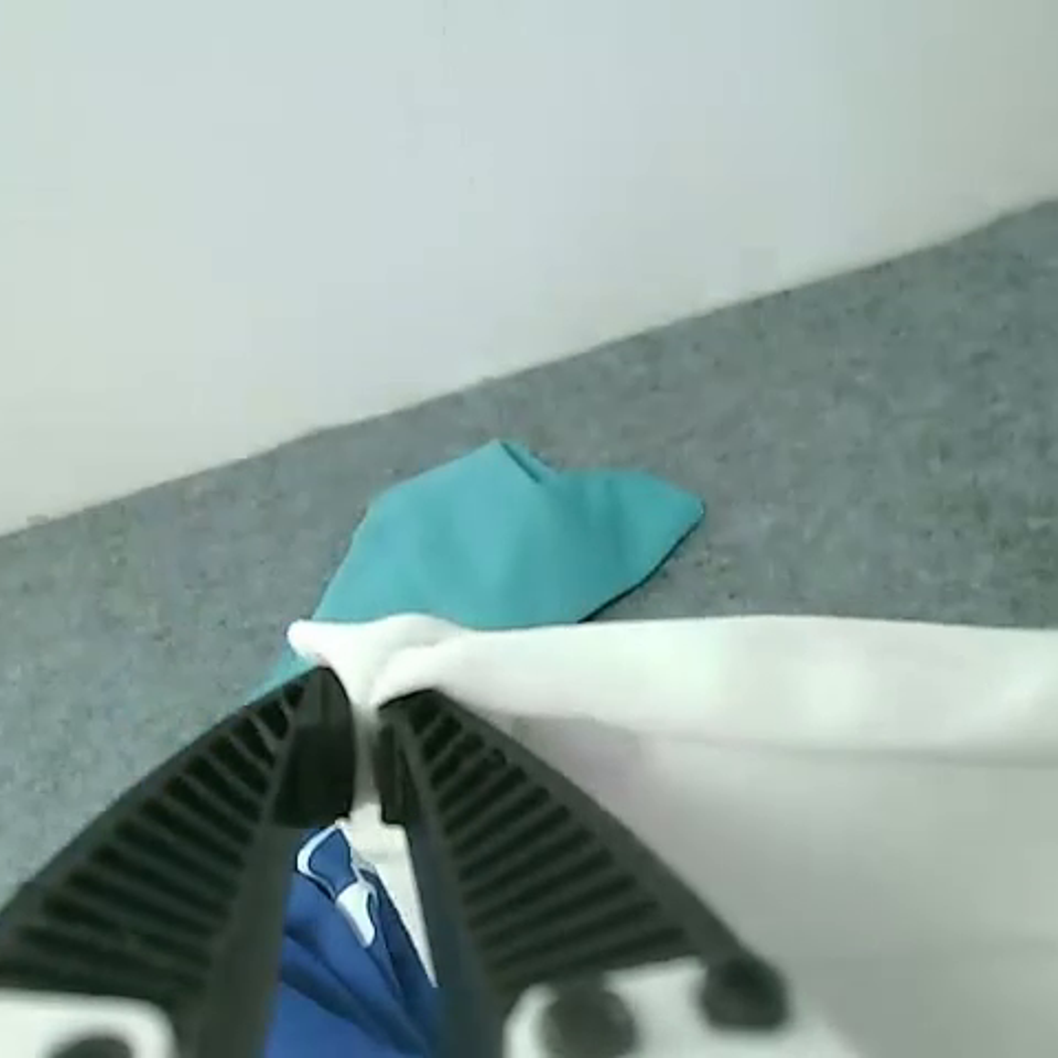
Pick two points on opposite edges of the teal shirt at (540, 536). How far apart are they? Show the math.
Physical size ≈ 15.2 cm
Opposite edges: (355, 529), (681, 542)
Apparent size = √((681 - 355)² + (542 - 529)²) = 326 px
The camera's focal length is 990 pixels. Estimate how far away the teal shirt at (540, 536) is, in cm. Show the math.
Depth = focal length × physical size / apparent size = 990 × 15.2 / 326 = 46.2 cm
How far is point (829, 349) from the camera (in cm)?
52.3
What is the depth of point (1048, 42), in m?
0.485
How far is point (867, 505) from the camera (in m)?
0.452
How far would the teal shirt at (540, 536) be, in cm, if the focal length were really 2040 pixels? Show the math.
Depth = focal length × physical size / apparent size = 2040 × 15.2 / 326 = 95.1 cm
